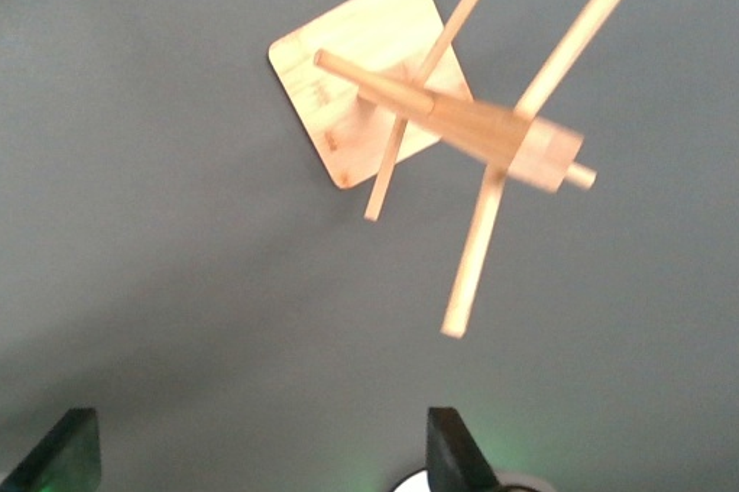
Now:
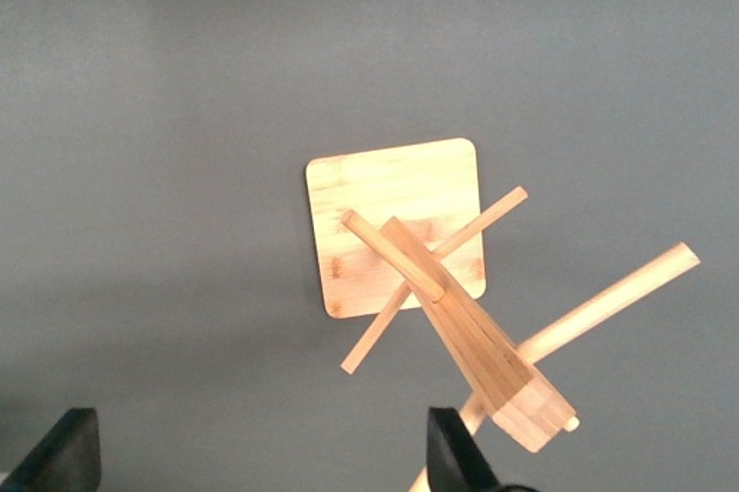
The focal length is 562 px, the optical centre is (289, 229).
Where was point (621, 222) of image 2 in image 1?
out of view
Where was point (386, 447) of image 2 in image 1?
[435, 290]
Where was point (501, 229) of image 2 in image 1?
[472, 44]
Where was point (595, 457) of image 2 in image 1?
[627, 231]
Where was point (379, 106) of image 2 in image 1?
out of view
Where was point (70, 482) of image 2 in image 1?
on the gripper
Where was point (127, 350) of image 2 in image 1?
[169, 288]
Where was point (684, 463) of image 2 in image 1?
[711, 207]
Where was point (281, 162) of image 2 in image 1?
[242, 59]
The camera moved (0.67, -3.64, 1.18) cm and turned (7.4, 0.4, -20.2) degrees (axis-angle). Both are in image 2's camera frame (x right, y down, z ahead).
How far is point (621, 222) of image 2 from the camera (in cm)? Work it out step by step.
Same point in image 1: out of view, so can't triangulate
Estimated depth: about 55.6 cm
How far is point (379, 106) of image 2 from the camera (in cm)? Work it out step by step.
Same point in image 1: out of view, so can't triangulate
Estimated depth: about 53.2 cm
